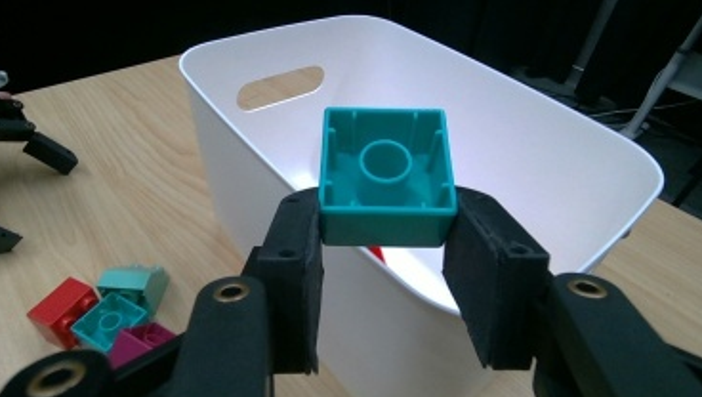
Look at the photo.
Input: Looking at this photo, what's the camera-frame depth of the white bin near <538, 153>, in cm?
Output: Its depth is about 27.7 cm.
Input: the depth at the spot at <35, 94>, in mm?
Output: That's 470 mm.
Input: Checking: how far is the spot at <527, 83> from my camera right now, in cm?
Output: 209.9 cm from the camera.
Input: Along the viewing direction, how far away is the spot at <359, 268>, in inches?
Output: I'd estimate 6.5 in.
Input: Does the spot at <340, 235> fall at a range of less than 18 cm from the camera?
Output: yes
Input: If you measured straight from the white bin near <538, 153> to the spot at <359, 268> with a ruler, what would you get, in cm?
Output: They're about 17.6 cm apart.
